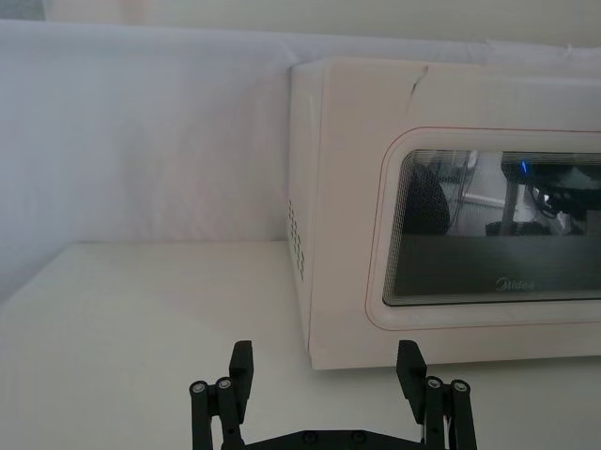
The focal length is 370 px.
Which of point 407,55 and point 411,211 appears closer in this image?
point 411,211

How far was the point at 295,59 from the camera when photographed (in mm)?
481

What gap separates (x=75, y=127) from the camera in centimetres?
48.8

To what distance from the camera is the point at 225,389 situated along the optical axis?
0.508 ft

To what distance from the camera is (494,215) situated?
27.8 cm

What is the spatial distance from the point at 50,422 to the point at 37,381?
5.2cm

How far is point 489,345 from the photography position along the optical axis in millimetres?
310

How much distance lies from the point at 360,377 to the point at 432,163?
0.19 meters

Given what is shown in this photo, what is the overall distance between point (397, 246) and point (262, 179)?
1.009 feet

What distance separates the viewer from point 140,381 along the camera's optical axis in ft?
1.02

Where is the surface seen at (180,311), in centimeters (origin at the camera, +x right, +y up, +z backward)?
(-13.3, -9.3, -40.1)

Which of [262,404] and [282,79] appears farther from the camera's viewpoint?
[282,79]

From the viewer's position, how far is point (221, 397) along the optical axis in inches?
6.01

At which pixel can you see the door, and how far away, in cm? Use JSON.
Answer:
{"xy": [489, 226], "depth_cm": 28.1}

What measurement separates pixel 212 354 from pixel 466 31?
0.58 meters

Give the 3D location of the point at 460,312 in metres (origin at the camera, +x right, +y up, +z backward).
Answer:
(0.126, -0.070, -0.298)

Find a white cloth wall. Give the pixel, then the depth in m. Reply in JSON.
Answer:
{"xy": [141, 141], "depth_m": 0.503}

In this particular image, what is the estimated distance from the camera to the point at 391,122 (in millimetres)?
231

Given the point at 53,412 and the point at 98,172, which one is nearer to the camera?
the point at 53,412
